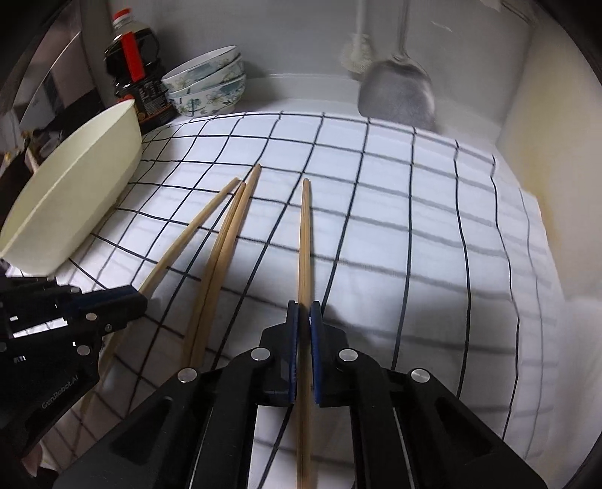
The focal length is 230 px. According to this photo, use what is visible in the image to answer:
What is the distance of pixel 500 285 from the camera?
12.0 centimetres

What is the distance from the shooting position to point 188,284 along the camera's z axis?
0.137 m

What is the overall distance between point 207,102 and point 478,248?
332mm

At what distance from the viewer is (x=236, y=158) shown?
0.205 meters

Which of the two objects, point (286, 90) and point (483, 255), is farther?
point (286, 90)

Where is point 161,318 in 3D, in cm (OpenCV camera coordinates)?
(-9.0, 4.0, 12.5)

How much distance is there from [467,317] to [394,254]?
0.065 m

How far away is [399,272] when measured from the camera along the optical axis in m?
0.135

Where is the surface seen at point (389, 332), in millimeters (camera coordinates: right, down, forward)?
(48, 42, 117)

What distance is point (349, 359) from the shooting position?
7.1 centimetres

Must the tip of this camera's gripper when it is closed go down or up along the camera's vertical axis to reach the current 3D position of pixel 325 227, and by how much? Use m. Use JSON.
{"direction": "up", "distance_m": 0.057}

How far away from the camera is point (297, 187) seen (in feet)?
0.588

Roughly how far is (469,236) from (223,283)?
18.3 cm

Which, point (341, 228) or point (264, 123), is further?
point (264, 123)

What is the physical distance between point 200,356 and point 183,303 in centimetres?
3.6

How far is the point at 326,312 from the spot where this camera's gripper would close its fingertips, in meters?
0.014

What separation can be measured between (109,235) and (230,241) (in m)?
0.139

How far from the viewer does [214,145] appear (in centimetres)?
21.5

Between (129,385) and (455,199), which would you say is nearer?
(129,385)

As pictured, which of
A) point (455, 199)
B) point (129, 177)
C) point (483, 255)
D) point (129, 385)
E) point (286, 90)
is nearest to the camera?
point (129, 385)

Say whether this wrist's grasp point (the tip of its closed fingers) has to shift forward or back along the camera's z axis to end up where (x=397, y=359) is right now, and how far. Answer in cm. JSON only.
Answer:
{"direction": "back", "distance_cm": 2.0}

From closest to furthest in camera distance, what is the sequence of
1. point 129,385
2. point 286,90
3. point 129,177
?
point 129,385 → point 129,177 → point 286,90

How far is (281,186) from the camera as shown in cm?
18.1

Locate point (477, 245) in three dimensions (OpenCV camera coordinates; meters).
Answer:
(0.136, -0.009, 0.142)

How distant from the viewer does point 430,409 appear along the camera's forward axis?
0.045 meters

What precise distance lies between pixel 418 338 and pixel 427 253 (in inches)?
2.31

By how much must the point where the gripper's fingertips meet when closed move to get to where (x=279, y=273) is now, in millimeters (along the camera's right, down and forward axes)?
(-15, -27, 11)
